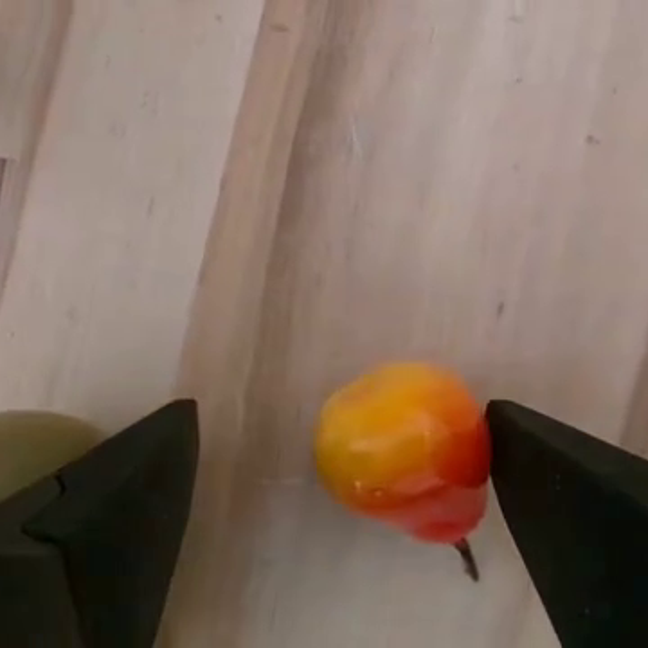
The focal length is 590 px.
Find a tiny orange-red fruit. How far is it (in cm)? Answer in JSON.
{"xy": [402, 432], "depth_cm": 9.5}
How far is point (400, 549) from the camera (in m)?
0.121
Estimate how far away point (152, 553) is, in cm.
8.2
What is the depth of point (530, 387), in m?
0.118
